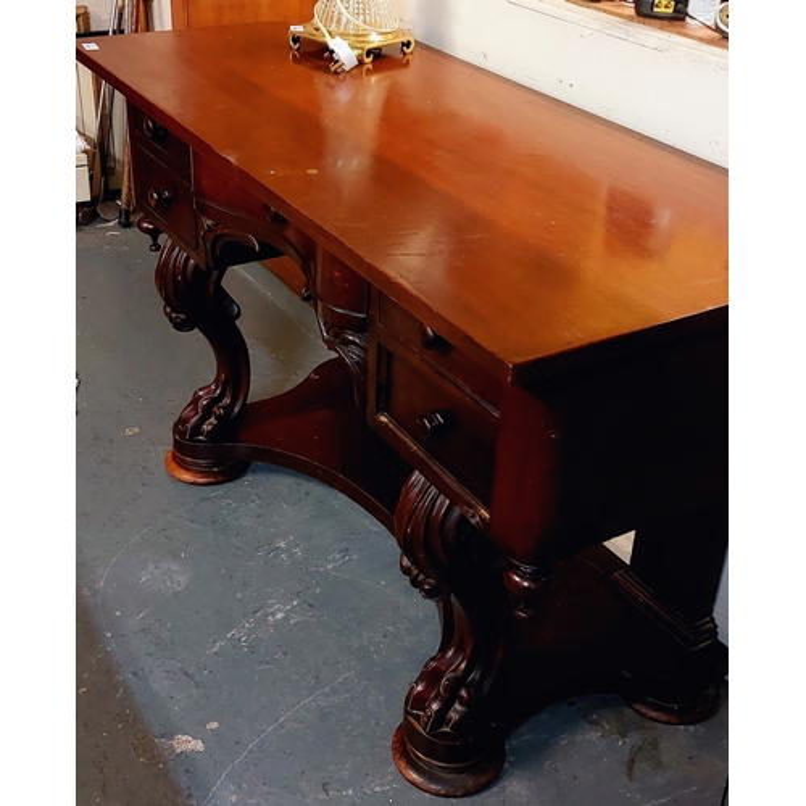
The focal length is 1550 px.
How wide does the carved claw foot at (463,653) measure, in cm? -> 12.9cm
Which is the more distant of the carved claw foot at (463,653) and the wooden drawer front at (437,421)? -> the carved claw foot
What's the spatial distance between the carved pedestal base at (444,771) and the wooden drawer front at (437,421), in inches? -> 27.0in
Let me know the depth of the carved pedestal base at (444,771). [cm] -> 253.7cm
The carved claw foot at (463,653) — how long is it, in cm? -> 52.4cm
